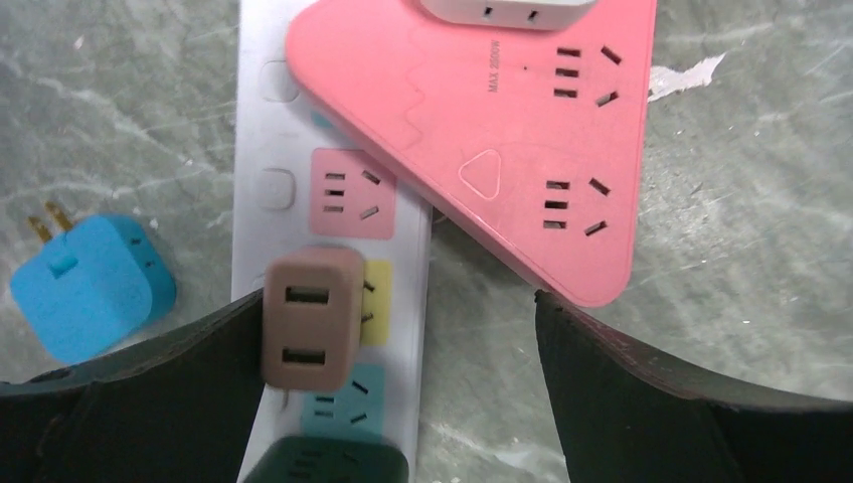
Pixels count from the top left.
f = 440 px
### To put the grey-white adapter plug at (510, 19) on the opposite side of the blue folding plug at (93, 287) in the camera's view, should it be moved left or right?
left

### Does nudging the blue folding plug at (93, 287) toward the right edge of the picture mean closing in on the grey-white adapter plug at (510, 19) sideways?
yes

